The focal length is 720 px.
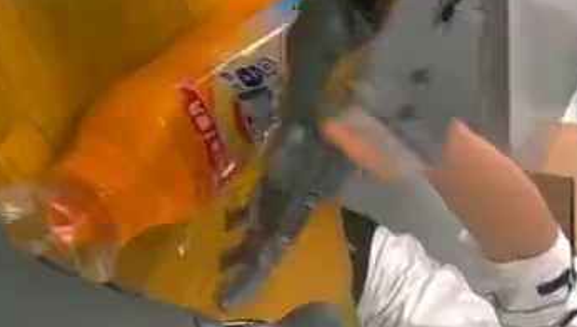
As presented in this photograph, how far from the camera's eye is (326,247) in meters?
0.69

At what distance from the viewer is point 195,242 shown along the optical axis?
518 millimetres

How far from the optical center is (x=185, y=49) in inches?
17.88

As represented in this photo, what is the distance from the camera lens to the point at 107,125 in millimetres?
411

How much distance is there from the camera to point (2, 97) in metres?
0.38

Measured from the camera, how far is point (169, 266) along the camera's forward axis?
49.7 centimetres
